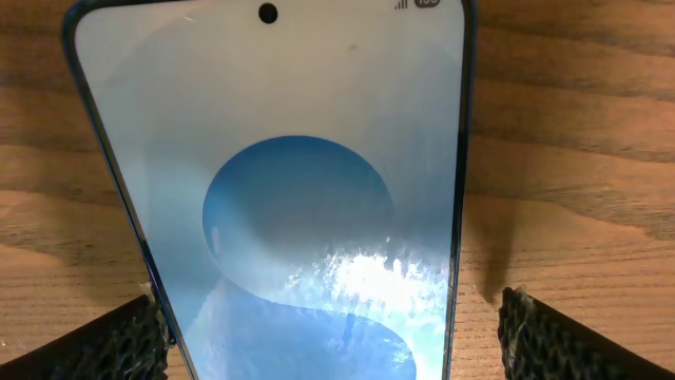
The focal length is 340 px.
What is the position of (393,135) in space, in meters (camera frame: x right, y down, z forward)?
(0.012, -0.013, 0.079)

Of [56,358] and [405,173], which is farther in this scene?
[405,173]

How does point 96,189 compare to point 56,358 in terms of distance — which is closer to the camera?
point 56,358

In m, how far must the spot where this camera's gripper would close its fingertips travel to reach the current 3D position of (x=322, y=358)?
0.020

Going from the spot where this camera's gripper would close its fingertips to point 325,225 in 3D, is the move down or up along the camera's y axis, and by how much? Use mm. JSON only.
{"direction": "up", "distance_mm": 25}

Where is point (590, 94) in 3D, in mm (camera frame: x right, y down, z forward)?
(58, -22, 79)

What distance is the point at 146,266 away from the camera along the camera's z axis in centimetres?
9.0

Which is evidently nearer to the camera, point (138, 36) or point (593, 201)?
point (138, 36)

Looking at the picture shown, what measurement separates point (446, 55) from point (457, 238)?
4.7 cm

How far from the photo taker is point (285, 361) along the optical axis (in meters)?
0.103

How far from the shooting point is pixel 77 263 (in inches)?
3.50

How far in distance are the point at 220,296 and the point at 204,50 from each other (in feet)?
0.205

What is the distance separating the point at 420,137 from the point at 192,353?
89 millimetres

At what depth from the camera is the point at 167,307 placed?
95mm

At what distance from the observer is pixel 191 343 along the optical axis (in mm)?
99

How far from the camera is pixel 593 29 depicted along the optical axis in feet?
0.239

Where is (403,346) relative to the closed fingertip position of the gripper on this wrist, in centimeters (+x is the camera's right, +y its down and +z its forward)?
(2.0, 1.4, 1.0)

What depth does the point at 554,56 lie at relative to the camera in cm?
7.5

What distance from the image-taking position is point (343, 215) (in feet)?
0.281

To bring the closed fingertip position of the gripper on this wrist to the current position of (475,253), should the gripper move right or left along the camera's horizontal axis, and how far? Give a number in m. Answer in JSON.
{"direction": "right", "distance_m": 0.039}

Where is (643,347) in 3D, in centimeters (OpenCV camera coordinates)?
(10.4, 5.4, 11.6)

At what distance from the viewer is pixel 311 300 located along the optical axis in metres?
0.095

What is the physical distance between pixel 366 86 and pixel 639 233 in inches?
3.52

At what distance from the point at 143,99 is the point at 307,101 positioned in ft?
0.114
